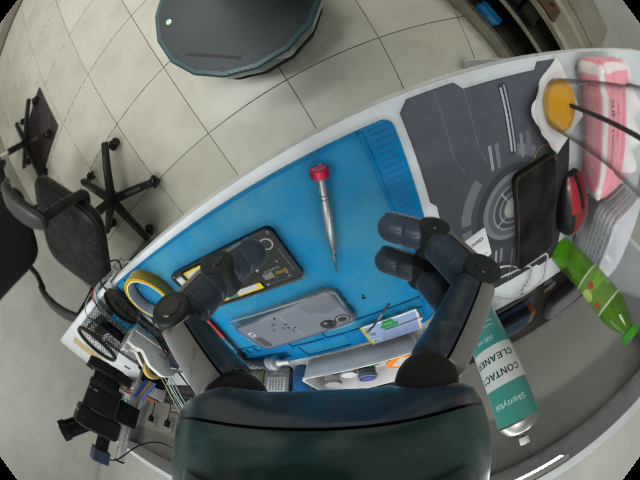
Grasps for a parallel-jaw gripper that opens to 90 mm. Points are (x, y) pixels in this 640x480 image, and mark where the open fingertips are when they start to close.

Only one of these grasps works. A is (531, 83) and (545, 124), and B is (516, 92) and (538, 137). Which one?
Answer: B

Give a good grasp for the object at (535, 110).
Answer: [[525, 87], [537, 131]]

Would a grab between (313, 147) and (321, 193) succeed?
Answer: Yes

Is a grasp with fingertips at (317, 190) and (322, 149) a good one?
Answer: Yes

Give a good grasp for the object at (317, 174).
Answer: [[316, 152], [321, 188]]

